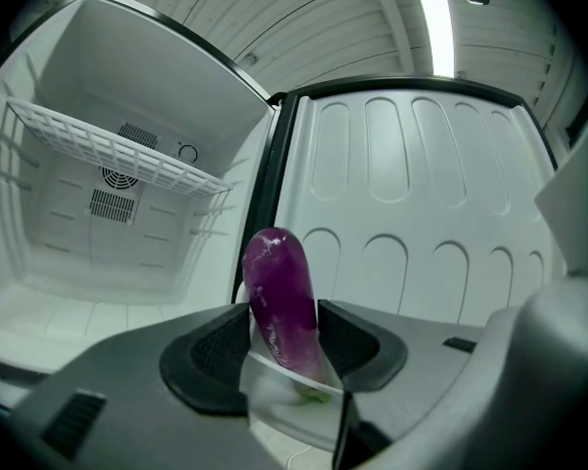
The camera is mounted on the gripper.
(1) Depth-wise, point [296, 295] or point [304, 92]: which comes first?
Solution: point [296, 295]
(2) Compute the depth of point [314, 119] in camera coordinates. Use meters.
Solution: 0.173 meters
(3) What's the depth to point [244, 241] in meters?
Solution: 0.187 meters
